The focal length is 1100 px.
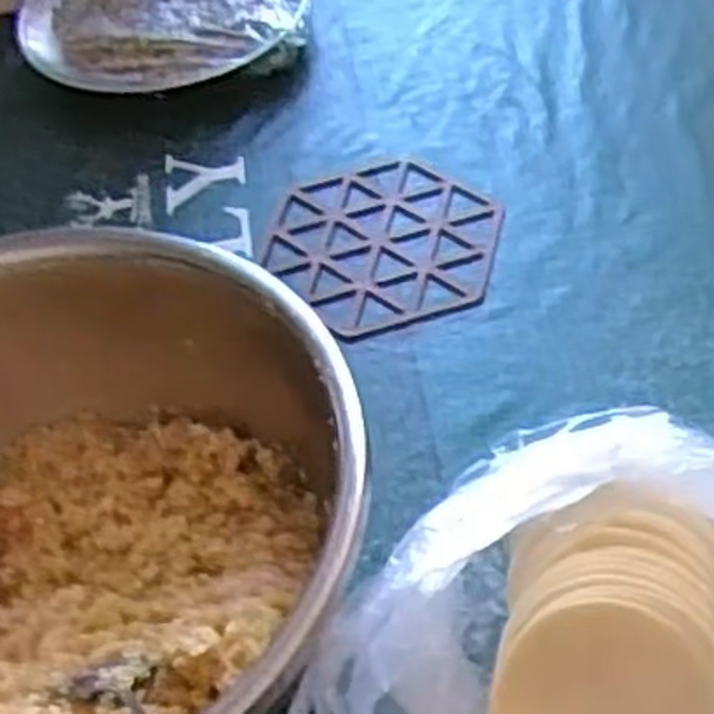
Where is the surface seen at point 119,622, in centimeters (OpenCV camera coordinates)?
(-9.1, 10.2, 41.9)

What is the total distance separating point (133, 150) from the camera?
68.9 centimetres

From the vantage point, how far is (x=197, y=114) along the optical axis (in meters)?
0.698

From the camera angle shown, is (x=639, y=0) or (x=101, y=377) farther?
(x=639, y=0)

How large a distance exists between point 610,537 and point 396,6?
47.3 cm

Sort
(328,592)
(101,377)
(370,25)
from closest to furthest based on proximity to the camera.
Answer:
1. (328,592)
2. (101,377)
3. (370,25)

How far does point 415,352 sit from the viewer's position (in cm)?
54.7

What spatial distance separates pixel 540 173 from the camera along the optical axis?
2.062ft

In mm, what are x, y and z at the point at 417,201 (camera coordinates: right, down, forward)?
(34, -88, 628)

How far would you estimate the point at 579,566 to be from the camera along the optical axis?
1.297ft

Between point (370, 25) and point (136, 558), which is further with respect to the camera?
point (370, 25)

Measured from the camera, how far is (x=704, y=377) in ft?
1.691

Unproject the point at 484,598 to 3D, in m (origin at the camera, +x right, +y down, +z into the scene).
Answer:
(0.053, 0.100, 0.448)

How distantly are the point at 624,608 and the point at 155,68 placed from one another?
48.3cm

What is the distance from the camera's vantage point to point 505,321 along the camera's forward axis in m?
0.558

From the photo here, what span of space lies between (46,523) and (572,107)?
1.287 ft

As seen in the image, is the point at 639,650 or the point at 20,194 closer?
the point at 639,650

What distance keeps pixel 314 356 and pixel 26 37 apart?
1.460 ft

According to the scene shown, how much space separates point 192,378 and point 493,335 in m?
0.151

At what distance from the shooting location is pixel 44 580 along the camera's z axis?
0.471m

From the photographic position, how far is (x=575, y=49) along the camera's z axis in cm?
70.6

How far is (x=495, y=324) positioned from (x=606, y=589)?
0.645 feet

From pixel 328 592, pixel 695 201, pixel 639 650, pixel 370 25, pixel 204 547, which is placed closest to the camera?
pixel 328 592
